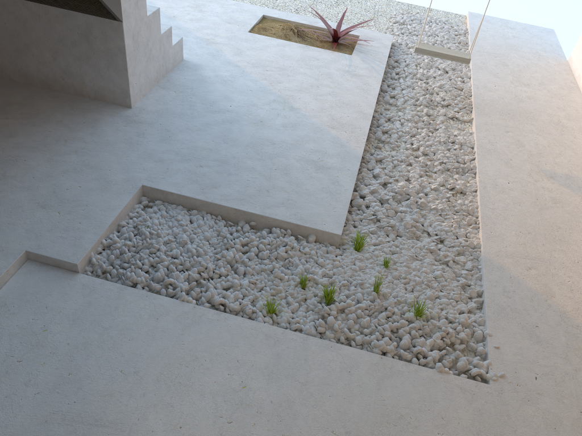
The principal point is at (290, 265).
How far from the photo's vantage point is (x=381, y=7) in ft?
20.3

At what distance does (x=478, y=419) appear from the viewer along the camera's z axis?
216 centimetres

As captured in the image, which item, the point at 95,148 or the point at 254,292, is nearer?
the point at 254,292

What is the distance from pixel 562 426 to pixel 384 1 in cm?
582

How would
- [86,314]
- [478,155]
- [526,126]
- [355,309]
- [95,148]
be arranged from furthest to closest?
[526,126]
[478,155]
[95,148]
[355,309]
[86,314]

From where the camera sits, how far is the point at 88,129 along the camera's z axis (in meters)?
3.27

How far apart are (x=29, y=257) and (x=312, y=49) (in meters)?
3.32

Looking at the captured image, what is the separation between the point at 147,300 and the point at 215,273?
37 centimetres

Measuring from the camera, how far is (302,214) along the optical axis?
9.56ft

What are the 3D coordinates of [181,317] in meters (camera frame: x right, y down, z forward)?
(-0.51, 0.24, 2.35)

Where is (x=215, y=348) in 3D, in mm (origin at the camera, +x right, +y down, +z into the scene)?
(-340, 372, 2249)

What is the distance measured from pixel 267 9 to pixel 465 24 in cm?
254

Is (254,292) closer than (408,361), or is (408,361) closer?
(408,361)

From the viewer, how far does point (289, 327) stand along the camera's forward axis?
2438 mm

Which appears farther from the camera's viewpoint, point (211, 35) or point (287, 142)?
point (211, 35)

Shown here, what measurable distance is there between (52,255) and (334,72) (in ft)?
9.74

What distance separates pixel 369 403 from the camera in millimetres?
2147

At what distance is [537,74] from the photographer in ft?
16.8

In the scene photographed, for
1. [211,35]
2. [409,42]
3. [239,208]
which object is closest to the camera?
[239,208]

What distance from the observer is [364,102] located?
4.04 metres

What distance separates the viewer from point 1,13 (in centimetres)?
327

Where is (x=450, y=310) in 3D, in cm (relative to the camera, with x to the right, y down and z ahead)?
(83, 24, 262)

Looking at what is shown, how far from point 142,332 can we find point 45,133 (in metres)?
1.71
